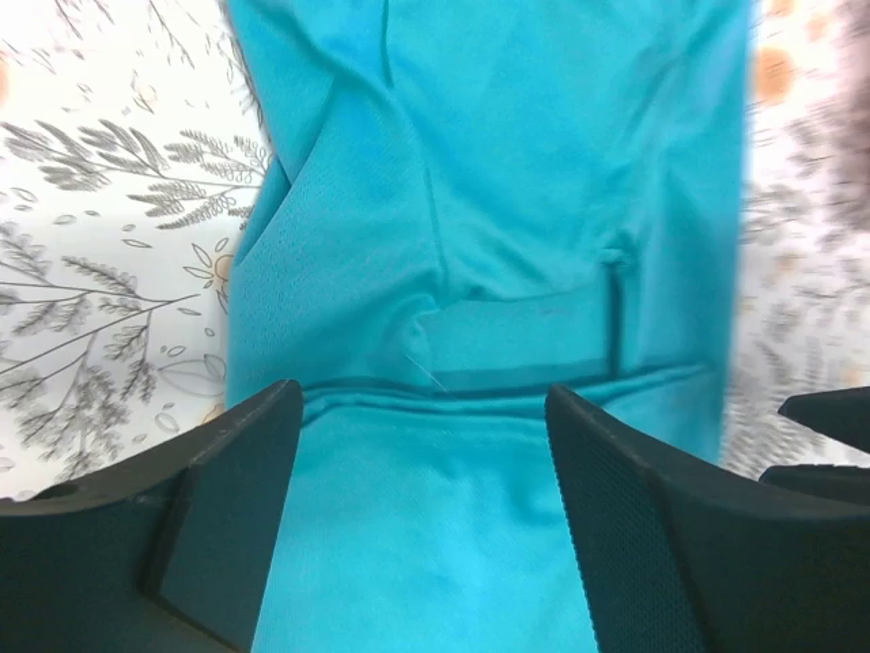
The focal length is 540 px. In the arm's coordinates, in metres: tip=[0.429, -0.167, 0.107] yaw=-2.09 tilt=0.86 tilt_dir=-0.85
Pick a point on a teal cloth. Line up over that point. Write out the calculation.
Teal cloth: at (496, 210)
Spot straight below the gripper: (358, 362)
Error right in the image ≈ 0.053 m
Error up in the image ≈ 0.063 m
Image right, in the arm's axes = (cos(yaw), sin(yaw)) = (cos(-2.09), sin(-2.09)) = (-0.496, -0.868)
Image up, in the arm's axes = (-sin(yaw), cos(yaw)) = (0.868, -0.496)
Move = error right × image right + error up × image up = 0.053 × (-0.496, -0.868) + 0.063 × (0.868, -0.496) = (0.028, -0.077) m
Target = tip + move = (0.429, -0.167) + (0.028, -0.077) = (0.457, -0.244) m
Distance to move = √(0.028² + (-0.077)²) = 0.082 m
Already lined up (within 0.02 m)? 0.082 ≥ 0.02, so no
